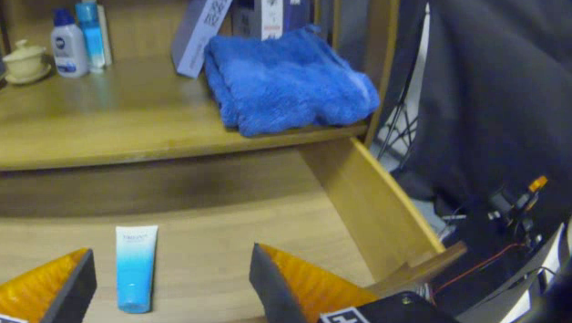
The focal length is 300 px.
<question>Compare the depth of the point at <260, 151> and the point at <199, 188>. Which is farther?</question>
<answer>point at <260, 151></answer>
<question>What's the camera depth reading for the point at <331, 257> (inches)? Just the number.</question>
<answer>12.9</answer>
<question>From this vantage point, how far off is the point at <92, 195> (inches)? Just the number.</question>
<answer>13.3</answer>
<question>Let me know how far beyond the point at <284, 303> the point at <378, 93> sits along the viewing direction. [inches] Just the number.</question>
<answer>8.4</answer>
